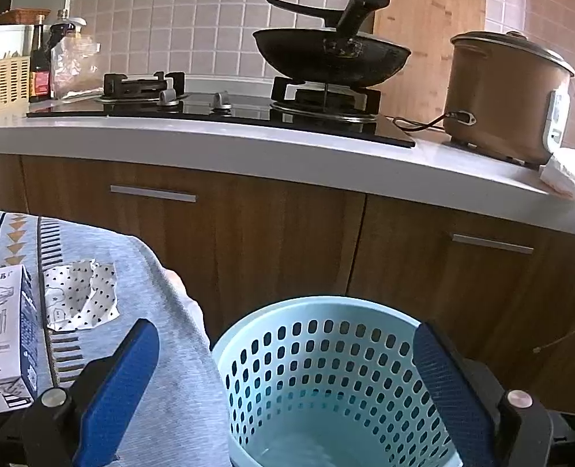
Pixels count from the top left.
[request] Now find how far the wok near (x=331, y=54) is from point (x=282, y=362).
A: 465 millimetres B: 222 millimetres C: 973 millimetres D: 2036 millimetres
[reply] A: 465 millimetres
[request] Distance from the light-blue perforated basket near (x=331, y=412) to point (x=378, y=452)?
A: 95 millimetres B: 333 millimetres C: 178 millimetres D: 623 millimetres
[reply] A: 95 millimetres
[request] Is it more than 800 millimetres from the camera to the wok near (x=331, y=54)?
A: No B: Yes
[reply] A: No
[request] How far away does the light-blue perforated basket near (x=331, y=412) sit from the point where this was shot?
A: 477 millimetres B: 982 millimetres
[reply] A: 477 millimetres
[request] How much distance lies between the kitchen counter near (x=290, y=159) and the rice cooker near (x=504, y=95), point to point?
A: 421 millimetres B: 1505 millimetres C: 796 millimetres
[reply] A: 421 millimetres
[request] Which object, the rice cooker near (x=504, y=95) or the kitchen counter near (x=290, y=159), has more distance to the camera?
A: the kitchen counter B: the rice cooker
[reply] B: the rice cooker
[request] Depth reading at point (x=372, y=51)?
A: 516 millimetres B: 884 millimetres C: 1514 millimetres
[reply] A: 516 millimetres
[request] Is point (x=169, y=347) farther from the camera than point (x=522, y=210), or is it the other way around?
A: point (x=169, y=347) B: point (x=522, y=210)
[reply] B: point (x=522, y=210)
